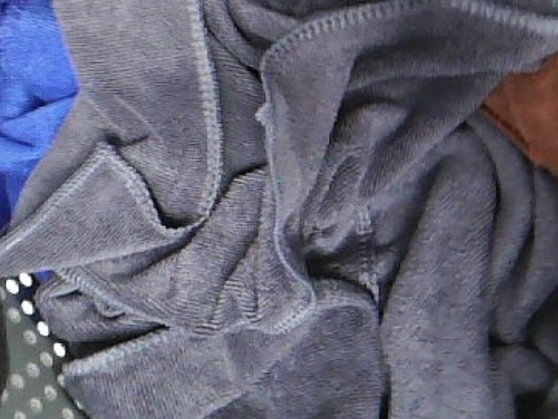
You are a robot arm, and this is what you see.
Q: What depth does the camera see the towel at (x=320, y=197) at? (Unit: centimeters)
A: About 28.0 cm.
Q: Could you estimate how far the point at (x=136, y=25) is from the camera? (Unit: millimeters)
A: About 265 mm.
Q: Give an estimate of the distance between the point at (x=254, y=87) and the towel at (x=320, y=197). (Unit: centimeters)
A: About 4.8 cm.
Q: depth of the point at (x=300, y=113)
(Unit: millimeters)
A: About 264 mm.
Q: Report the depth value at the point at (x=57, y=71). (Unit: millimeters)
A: About 287 mm.
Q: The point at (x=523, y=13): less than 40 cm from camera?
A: Yes.
